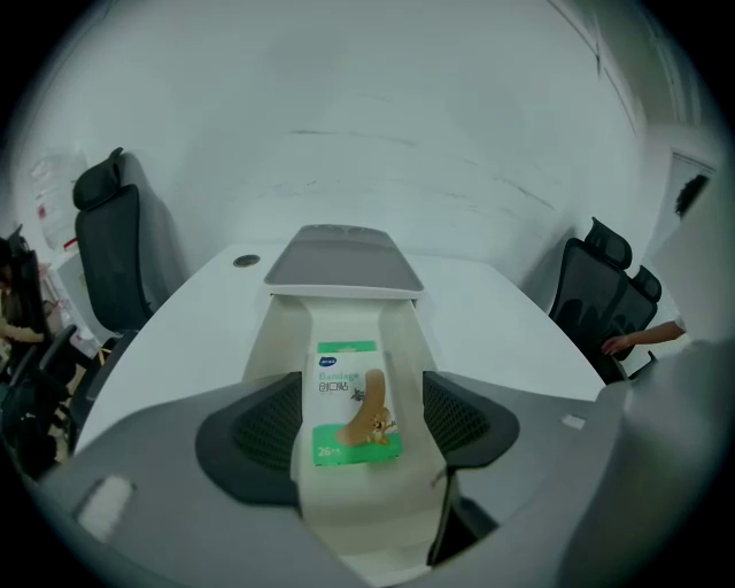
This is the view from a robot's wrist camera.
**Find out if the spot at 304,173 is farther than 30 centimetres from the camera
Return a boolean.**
True

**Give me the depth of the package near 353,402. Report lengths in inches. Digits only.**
5

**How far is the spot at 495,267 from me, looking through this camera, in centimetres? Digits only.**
63

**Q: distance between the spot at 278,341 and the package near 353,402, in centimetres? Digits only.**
11

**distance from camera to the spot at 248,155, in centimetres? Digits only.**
33

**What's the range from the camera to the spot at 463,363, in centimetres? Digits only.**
23

